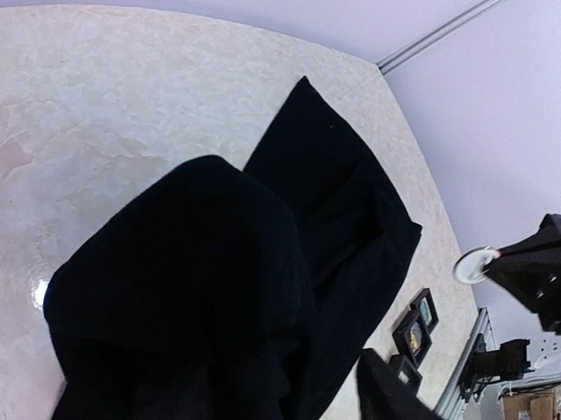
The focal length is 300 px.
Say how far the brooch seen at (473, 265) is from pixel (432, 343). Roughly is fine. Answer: 33 cm
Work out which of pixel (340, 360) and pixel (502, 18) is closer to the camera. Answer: Pixel (340, 360)
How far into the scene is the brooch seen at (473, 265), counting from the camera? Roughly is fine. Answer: 21 cm
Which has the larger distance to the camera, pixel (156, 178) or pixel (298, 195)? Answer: Pixel (298, 195)
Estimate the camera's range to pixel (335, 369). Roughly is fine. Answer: 29 cm
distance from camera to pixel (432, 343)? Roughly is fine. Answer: 45 cm
